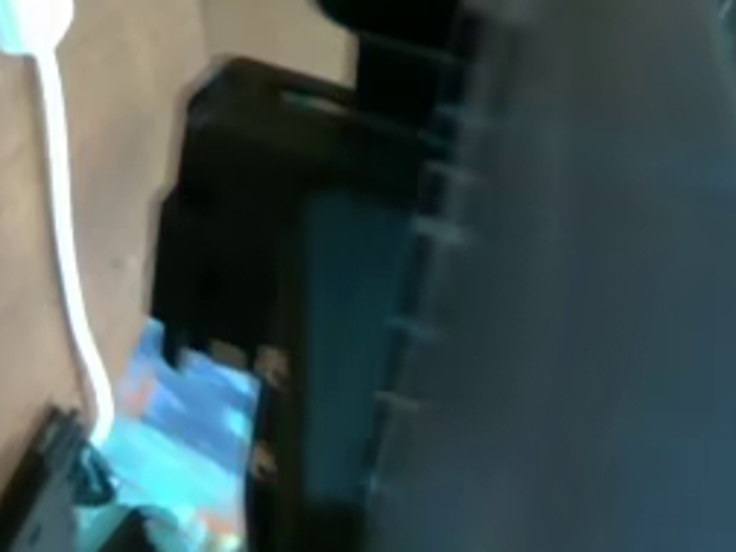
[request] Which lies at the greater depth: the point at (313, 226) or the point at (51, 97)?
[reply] point at (51, 97)
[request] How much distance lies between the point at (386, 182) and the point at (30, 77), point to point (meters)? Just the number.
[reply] 0.491
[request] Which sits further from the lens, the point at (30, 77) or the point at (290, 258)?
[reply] point at (30, 77)
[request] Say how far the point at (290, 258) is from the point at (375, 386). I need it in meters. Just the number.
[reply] 0.021
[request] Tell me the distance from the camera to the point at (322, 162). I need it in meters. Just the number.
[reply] 0.134
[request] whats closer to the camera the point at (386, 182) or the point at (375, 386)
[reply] point at (375, 386)
